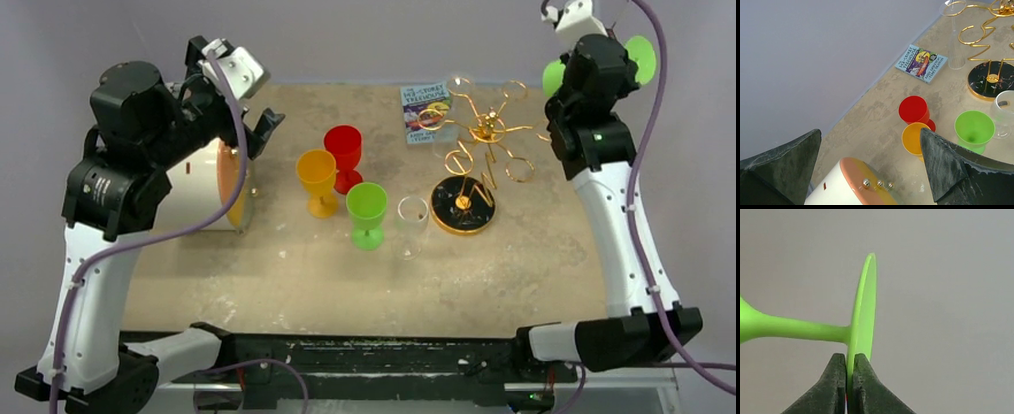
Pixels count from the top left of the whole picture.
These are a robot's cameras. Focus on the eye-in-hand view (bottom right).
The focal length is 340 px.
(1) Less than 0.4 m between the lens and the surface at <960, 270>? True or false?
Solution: true
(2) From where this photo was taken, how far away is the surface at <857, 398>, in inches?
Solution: It's roughly 3.7 in from the lens.
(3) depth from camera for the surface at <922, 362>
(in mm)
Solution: Roughly 344 mm.
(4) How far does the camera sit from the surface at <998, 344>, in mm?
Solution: About 309 mm.
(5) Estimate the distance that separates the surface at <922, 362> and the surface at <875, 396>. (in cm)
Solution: My estimate is 25.5 cm.
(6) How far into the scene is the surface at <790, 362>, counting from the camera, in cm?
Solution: I'd estimate 42.9 cm.
